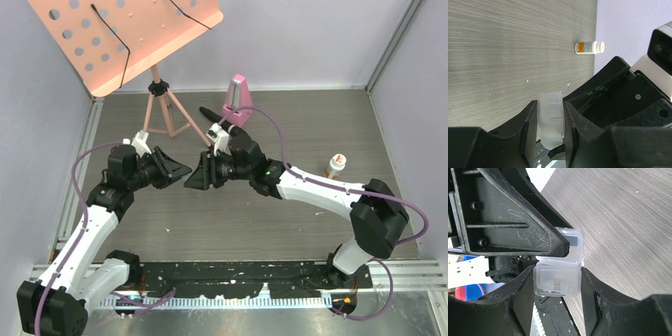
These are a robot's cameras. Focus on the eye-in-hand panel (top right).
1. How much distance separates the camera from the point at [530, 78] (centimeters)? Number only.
40.9
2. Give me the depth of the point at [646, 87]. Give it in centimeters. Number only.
16.6
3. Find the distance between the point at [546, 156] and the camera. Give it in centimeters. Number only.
50.8
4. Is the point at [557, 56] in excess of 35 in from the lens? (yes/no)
no
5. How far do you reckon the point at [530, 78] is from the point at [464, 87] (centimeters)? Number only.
17.6
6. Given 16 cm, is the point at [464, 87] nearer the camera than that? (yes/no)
no
